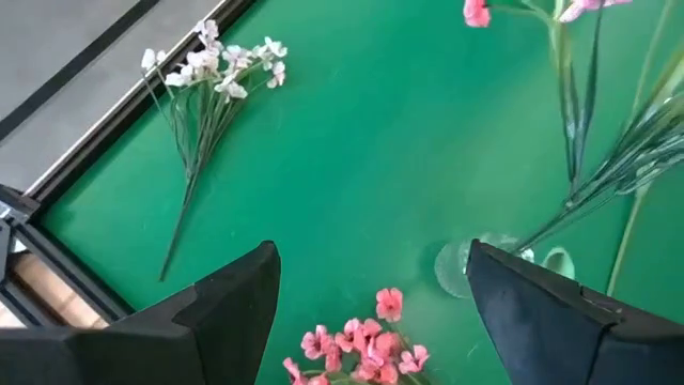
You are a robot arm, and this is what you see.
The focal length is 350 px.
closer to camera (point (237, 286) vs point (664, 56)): point (237, 286)
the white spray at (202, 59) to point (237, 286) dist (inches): 16.3
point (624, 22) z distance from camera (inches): 18.5
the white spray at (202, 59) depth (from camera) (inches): 16.3
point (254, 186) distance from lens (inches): 16.5
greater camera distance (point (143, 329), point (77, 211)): point (77, 211)
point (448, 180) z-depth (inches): 16.4
